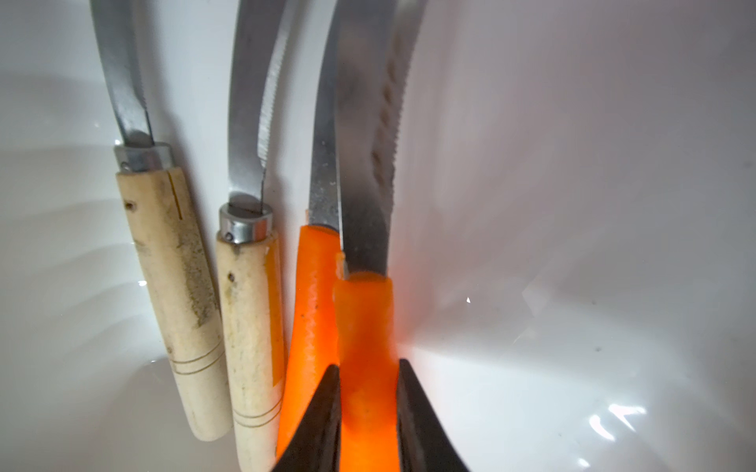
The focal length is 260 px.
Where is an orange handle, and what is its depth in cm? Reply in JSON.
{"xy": [363, 295], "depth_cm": 7.5}
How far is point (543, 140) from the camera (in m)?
0.068
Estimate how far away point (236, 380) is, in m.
0.108
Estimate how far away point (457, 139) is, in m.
0.074
